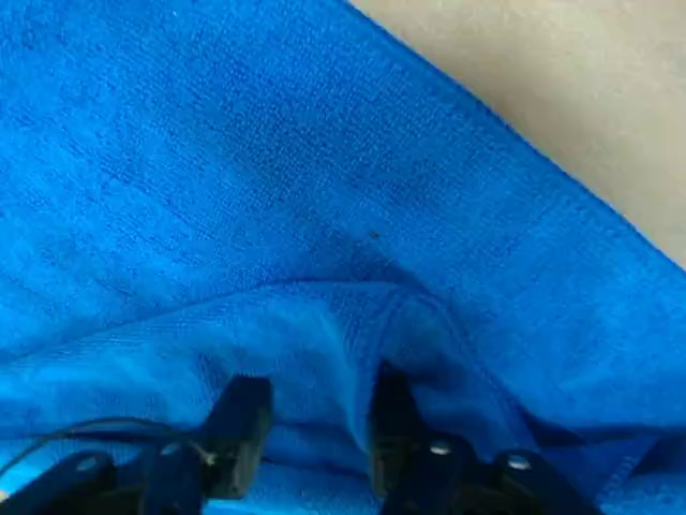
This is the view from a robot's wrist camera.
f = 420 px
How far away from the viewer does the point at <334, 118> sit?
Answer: 5.1 in
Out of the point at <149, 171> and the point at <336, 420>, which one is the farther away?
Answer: the point at <336, 420>
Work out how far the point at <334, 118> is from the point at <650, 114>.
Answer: 3.6 in
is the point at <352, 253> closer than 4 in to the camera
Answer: no
